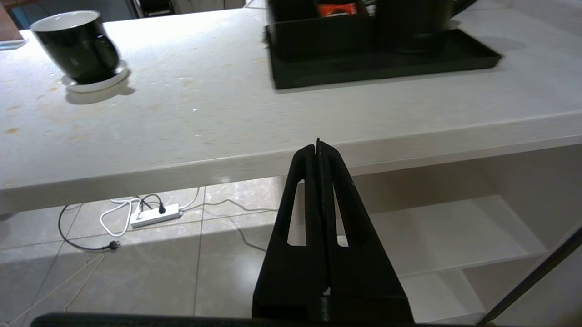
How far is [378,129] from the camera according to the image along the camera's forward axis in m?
0.351

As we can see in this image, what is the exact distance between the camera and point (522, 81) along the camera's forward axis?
41.4 cm

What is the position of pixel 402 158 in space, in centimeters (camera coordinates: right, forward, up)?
(13.7, 36.2, 1.0)

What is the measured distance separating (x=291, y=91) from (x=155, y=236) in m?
1.085

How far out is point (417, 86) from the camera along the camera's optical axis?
0.421m

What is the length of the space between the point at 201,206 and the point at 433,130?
46.58 inches

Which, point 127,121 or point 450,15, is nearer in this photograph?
point 127,121

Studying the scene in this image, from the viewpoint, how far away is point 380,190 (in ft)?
2.557

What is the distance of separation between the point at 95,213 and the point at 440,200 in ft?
4.680

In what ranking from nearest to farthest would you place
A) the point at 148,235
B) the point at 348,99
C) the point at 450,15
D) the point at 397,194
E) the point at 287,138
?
1. the point at 287,138
2. the point at 348,99
3. the point at 450,15
4. the point at 397,194
5. the point at 148,235

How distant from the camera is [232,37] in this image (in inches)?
23.73

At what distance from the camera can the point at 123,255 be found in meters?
1.195

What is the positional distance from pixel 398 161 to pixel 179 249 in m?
1.086

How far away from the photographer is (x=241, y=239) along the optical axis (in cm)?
122.1

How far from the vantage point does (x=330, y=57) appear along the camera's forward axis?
0.497m

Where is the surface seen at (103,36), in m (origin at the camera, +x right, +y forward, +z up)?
(-0.286, 0.442, 0.200)

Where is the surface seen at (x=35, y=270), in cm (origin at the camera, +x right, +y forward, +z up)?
(-103.5, 117.7, -41.9)

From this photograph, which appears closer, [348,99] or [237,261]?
[348,99]

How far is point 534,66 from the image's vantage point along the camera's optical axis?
44.3 centimetres

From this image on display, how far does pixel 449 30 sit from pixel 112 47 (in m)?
0.580

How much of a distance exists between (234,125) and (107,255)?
1153 mm

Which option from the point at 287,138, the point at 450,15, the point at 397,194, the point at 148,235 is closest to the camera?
the point at 287,138

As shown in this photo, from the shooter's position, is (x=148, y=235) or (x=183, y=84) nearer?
(x=183, y=84)
